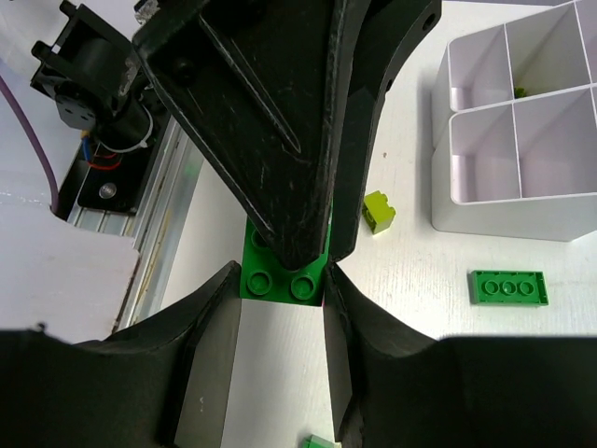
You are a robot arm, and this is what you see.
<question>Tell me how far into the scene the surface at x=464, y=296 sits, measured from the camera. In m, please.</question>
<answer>0.353 meters</answer>
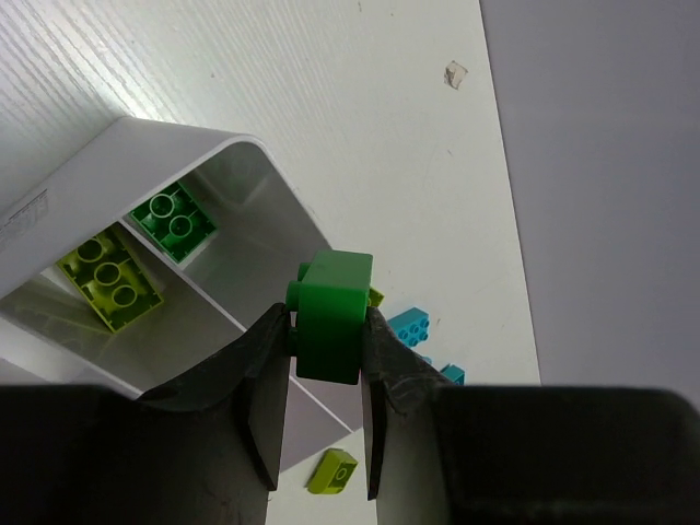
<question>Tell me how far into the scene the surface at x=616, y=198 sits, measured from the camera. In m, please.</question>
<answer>0.423 meters</answer>
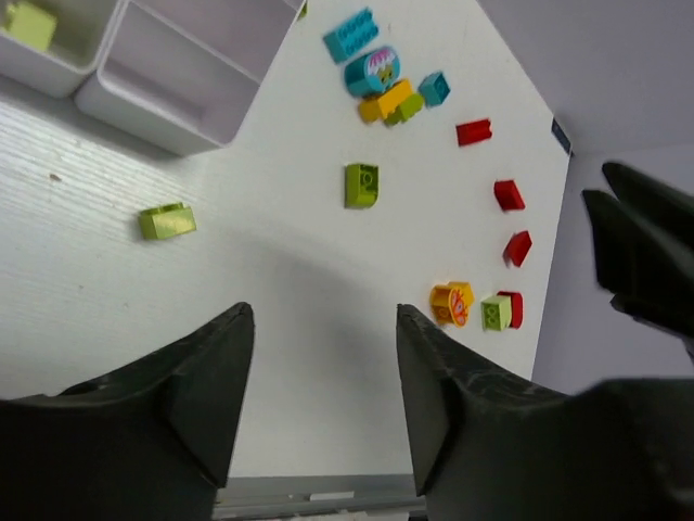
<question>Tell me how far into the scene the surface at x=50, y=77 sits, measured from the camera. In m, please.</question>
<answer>0.259 meters</answer>
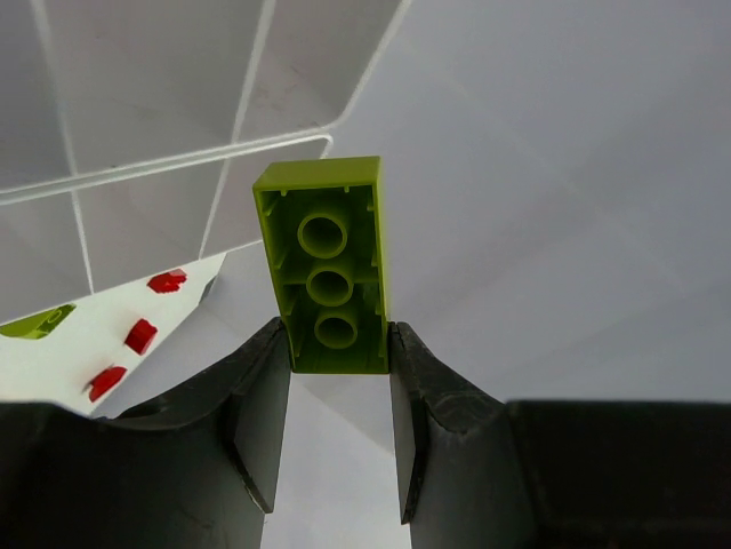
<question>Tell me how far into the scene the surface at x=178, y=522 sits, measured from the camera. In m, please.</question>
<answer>0.062 meters</answer>
